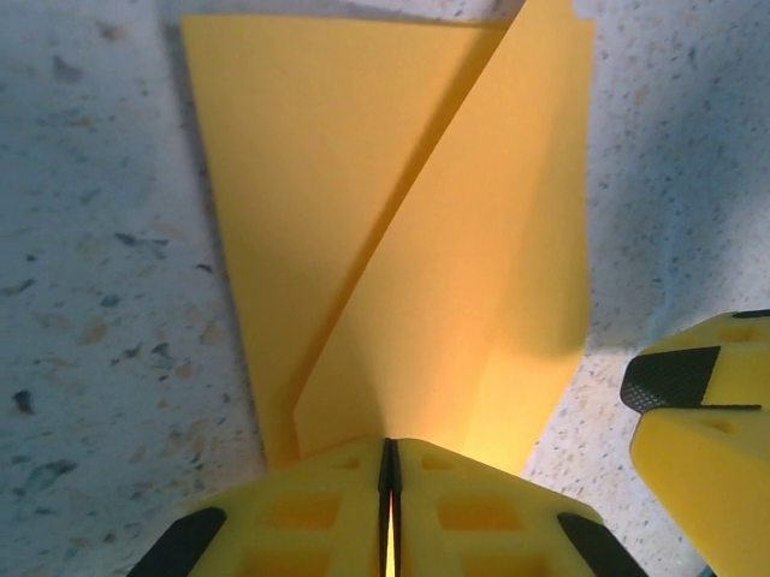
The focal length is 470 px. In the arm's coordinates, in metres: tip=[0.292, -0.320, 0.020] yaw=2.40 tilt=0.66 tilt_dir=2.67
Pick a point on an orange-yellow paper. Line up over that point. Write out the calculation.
Orange-yellow paper: pixel (397, 162)
Spot straight below the gripper: (367, 438)
Gap right in the picture ≈ 0.007 m
Gap up in the picture ≈ 0.058 m
Picture right, in the arm's axes = (cos(yaw), sin(yaw)) = (cos(2.40), sin(2.40)) = (-0.737, 0.675)
Picture up, in the arm's axes = (-sin(yaw), cos(yaw)) = (-0.675, -0.737)
Move = gap right · picture right + gap up · picture up = 0.007 · (-0.737, 0.675) + 0.058 · (-0.675, -0.737) = (-0.044, -0.038) m
Target = tip + move = (0.292, -0.320) + (-0.044, -0.038) = (0.248, -0.358) m
Distance to move = √((-0.044)² + (-0.038)²) = 0.058 m
Lined up before the move (within 0.02 m)? 0.058 ≥ 0.02, so no
